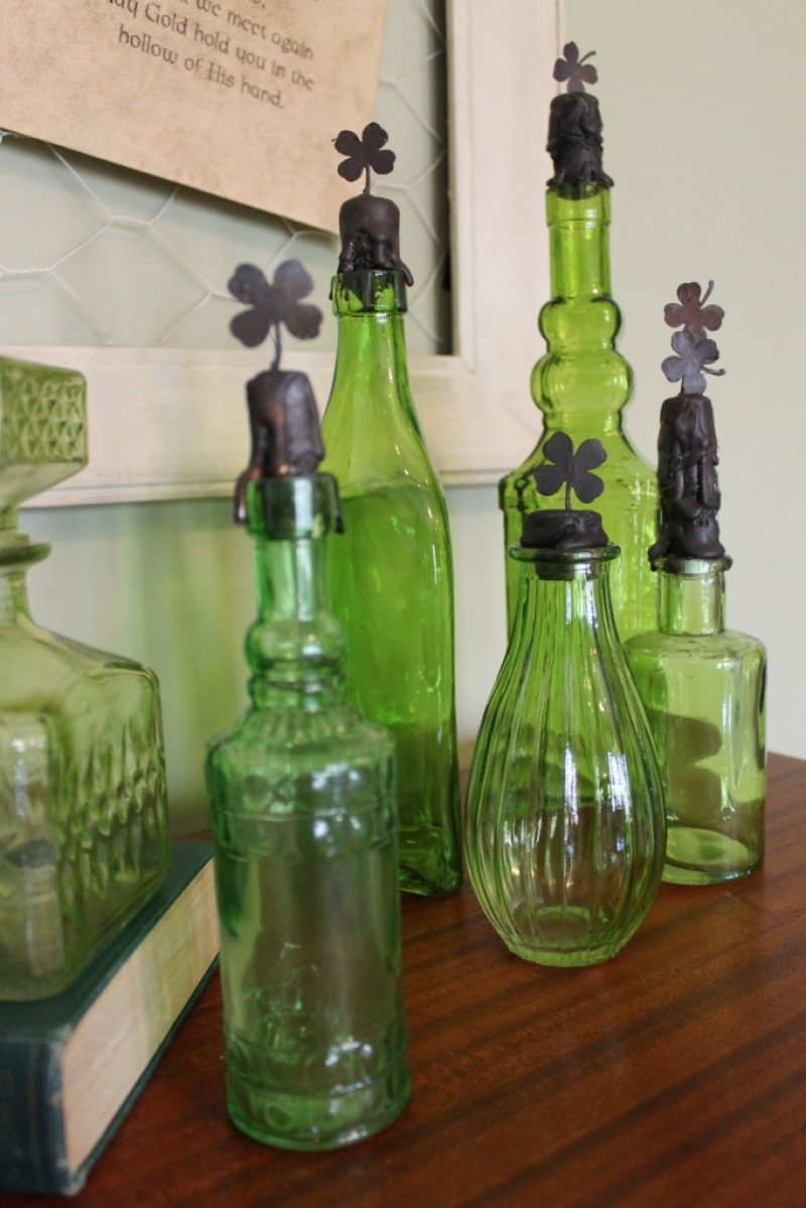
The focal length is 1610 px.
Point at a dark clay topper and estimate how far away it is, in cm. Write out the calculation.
Location: (690, 434)
Edges: (685, 557), (692, 281)
Size in pixels = √((692 − 685)² + (557 − 281)²) = 276 px
Actual size ≈ 9.5 cm
Depth = focal length × actual size ÷ size in pixels = 1610 × 9.5 ÷ 276 = 55.4 cm
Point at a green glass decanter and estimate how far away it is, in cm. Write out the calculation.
Location: (303, 827)
Edges: (273, 369), (321, 1148)
Size in pixels = √((321 − 273)² + (1148 − 369)²) = 780 px
Actual size ≈ 20.5 cm
Depth = focal length × actual size ÷ size in pixels = 1610 × 20.5 ÷ 780 = 42.3 cm
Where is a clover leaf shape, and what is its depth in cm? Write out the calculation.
Location: (273, 304)
Edges: (230, 291), (320, 319)
Size in pixels = √((320 − 230)² + (319 − 291)²) = 94 px
Actual size ≈ 2.4 cm
Depth = focal length × actual size ÷ size in pixels = 1610 × 2.4 ÷ 94 = 41.1 cm
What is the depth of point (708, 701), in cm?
57.5
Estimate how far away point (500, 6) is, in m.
0.712
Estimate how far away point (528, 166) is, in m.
0.729
